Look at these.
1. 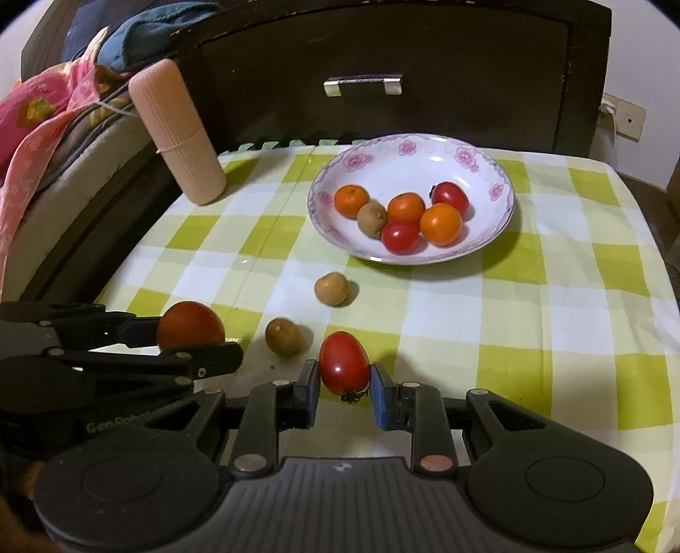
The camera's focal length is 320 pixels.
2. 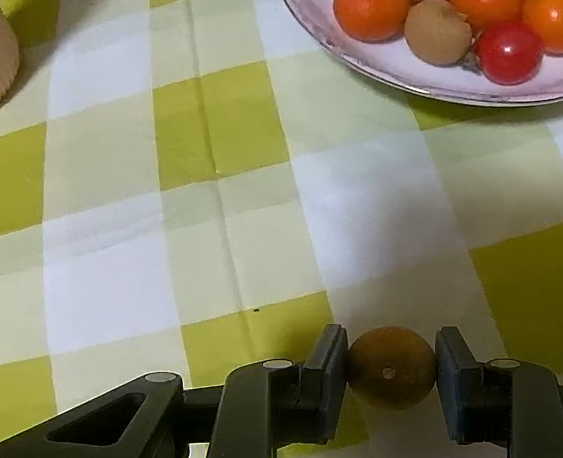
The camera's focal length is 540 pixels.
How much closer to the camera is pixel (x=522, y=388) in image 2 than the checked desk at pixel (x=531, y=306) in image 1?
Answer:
4.7 inches.
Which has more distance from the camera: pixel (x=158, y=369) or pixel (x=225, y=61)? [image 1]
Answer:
Pixel (x=225, y=61).
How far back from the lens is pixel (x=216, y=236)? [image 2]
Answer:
~8.2 inches.
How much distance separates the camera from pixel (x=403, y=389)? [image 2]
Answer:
~5.4 inches.
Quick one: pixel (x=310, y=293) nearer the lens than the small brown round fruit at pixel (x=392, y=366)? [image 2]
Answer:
No.
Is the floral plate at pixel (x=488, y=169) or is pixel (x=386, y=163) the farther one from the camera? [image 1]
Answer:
Pixel (x=386, y=163).
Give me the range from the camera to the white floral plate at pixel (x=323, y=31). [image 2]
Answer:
~8.3 inches.
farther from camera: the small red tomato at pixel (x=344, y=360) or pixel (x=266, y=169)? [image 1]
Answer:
Pixel (x=266, y=169).
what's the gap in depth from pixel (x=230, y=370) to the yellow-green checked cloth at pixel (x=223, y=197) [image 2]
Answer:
~1.1 inches.
